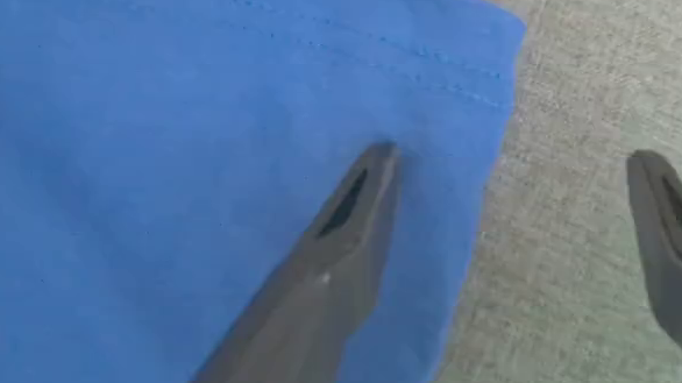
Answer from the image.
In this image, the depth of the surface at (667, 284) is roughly 8 centimetres.
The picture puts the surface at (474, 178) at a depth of 11 centimetres.
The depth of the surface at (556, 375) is 11 centimetres.
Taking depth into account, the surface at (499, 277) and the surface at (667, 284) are 4 centimetres apart.
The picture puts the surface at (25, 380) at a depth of 12 centimetres.
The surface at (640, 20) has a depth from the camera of 10 centimetres.
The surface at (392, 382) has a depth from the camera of 11 centimetres.
